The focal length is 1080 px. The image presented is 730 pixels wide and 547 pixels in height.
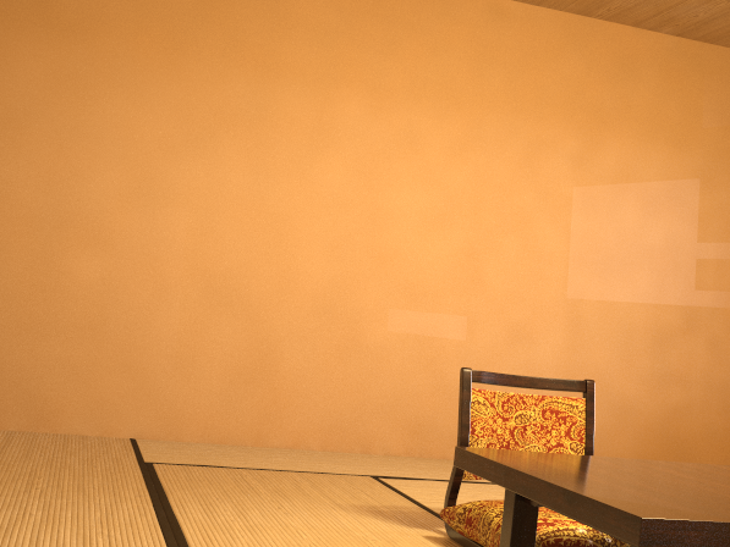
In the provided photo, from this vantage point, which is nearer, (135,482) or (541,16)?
(135,482)

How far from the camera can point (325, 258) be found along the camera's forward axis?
5574 mm

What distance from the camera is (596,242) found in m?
5.95

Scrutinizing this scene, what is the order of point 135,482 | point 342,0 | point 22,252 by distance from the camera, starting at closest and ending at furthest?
point 135,482
point 22,252
point 342,0

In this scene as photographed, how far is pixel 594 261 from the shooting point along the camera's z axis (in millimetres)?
5946

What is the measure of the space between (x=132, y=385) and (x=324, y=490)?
4.91ft

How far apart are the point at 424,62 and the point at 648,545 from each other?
4.21 metres

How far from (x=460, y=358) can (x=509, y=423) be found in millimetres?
2207

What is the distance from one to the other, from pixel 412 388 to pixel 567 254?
1.15 m

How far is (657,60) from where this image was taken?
6.07 m

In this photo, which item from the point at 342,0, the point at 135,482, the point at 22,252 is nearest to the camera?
the point at 135,482

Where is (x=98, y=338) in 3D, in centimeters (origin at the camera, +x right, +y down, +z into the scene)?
(-126, 31, 530)

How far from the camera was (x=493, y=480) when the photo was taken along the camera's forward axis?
8.26 feet

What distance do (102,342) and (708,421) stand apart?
337cm

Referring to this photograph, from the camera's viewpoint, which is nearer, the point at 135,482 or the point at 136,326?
the point at 135,482

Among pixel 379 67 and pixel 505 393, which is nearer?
pixel 505 393

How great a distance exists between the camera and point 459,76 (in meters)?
5.78

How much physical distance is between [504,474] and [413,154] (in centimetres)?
343

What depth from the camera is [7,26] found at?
5.24 meters

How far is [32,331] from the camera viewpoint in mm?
5226

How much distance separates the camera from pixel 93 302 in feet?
17.4

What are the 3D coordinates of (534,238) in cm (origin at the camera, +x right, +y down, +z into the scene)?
(93, -19, 586)

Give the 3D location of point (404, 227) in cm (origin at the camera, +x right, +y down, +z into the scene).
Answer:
(21, -24, 568)
